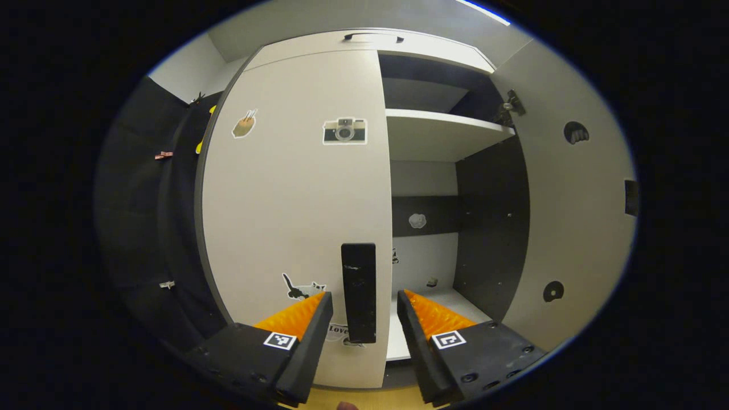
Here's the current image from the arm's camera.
distance camera pixel x=274, y=130
18.6 cm
distance camera pixel x=466, y=237
46.0 cm
distance camera pixel x=373, y=345
19.8 cm
distance camera pixel x=480, y=219
38.8 cm
